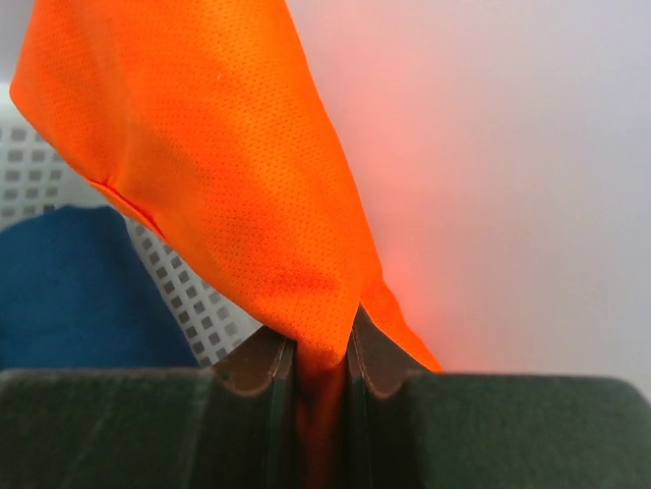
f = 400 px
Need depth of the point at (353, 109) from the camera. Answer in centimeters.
17.9
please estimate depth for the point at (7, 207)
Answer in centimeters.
22.5
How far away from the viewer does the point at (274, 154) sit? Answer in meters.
0.092
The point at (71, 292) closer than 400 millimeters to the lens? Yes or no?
Yes
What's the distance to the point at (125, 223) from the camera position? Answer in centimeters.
23.6
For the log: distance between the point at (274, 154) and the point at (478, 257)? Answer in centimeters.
10.7
